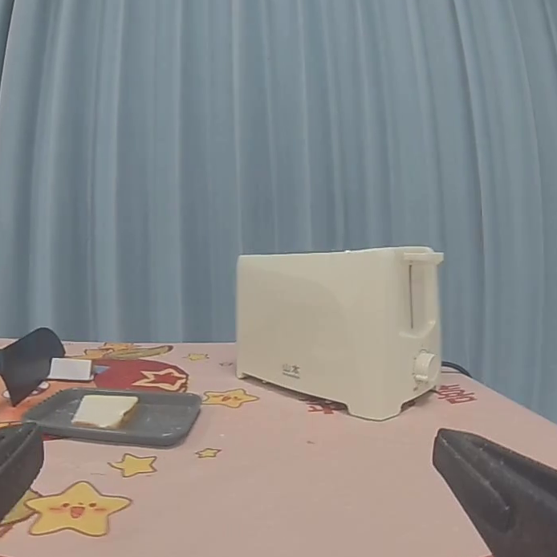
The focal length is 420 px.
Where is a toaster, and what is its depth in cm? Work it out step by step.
Location: (338, 328)
Edge pixels: (339, 252), (339, 404)
Span in pixels = 404 - 252 = 152 px
Real span ≈ 14.9 cm
Distance = focal length * real span / span in pixels = 420 * 14.9 / 152 = 41.2 cm
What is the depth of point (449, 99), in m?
1.28
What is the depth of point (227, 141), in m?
1.27
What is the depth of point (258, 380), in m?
0.50
